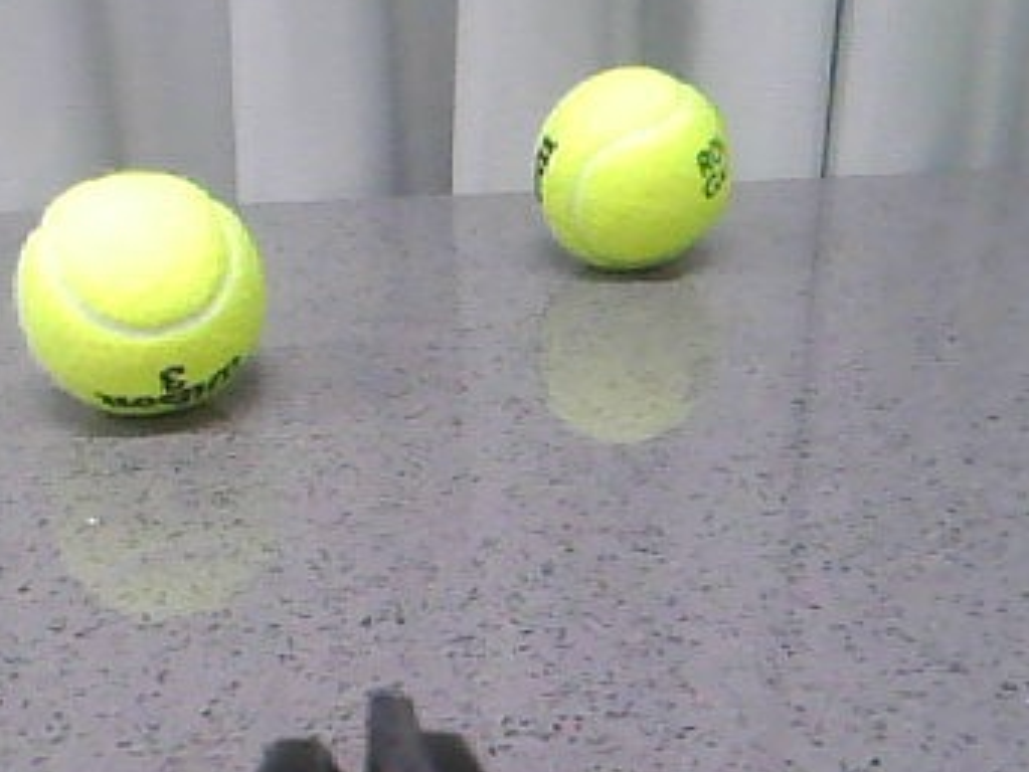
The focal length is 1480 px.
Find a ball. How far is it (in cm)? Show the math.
Pixel: (137, 275)
Edges: (16, 294), (264, 294)
Size in pixels = 264 - 16 = 248 px
True size ≈ 7.0 cm
Depth = focal length * true size / size in pixels = 1480 * 7.0 / 248 = 41.8 cm
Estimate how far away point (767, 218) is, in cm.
59.9
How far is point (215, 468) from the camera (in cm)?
40.2
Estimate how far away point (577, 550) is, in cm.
34.3
